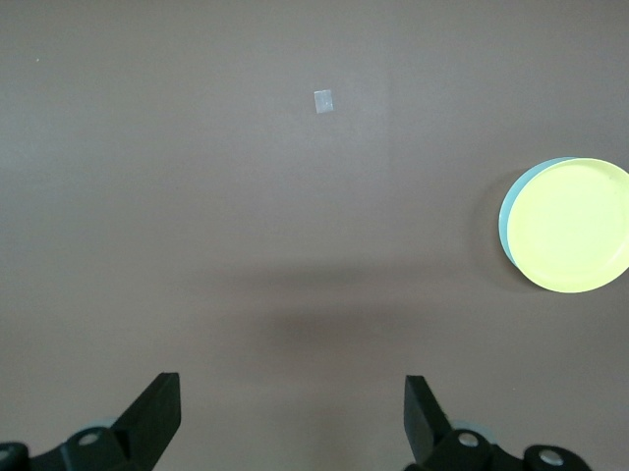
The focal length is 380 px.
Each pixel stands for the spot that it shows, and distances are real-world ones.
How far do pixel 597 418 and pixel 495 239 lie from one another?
328 millimetres

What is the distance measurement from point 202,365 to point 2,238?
373 mm

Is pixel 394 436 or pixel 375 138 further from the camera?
pixel 394 436

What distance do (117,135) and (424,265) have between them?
49.4 centimetres

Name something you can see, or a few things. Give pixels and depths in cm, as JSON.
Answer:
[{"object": "yellow plate", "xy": [570, 226], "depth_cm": 53.8}]

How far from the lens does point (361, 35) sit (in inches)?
20.47

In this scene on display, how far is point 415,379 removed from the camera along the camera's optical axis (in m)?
0.14

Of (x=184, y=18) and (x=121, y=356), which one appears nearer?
(x=184, y=18)

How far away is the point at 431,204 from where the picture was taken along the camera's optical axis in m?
0.55

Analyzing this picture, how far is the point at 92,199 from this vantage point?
577 millimetres

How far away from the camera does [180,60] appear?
53.6 cm

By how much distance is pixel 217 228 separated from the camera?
0.57 metres

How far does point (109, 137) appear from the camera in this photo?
0.56 meters

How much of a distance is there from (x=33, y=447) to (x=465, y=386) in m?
0.72

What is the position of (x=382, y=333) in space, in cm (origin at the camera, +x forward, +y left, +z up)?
(58.5, -10.0, -14.4)

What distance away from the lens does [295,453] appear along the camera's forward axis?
2.039 ft

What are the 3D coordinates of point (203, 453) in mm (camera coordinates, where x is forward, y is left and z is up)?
(630, 189, -357)
